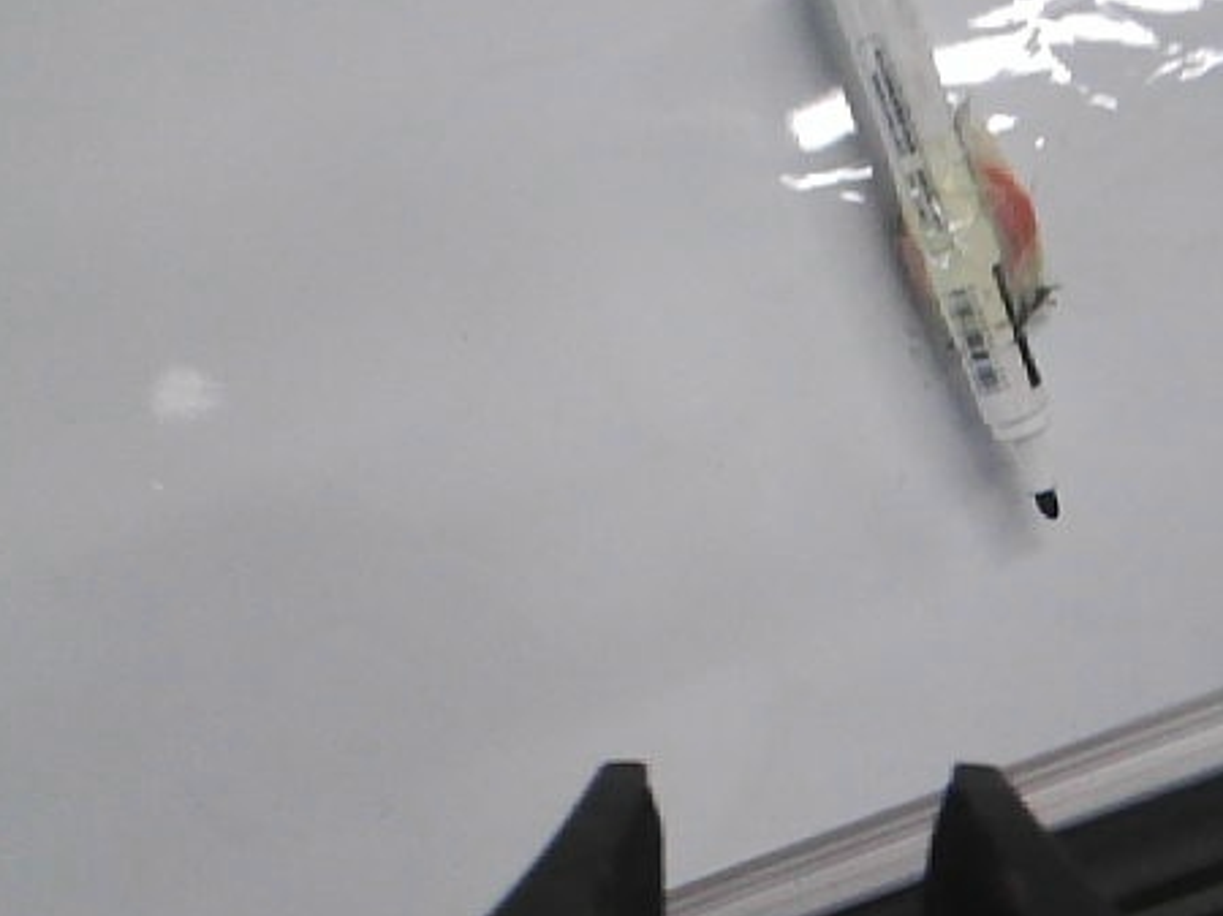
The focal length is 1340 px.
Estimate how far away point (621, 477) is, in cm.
30.7
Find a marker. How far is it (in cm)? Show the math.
Position in the image: (936, 180)
Opposite edges: (900, 215), (979, 186)
Apparent size = √((979 − 900)² + (215 − 186)²) = 84 px
Real size ≈ 1.7 cm
Depth = focal length × real size / apparent size = 1340 × 1.7 / 84 = 27.1 cm
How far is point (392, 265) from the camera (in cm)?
29.3
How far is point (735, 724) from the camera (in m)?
0.323
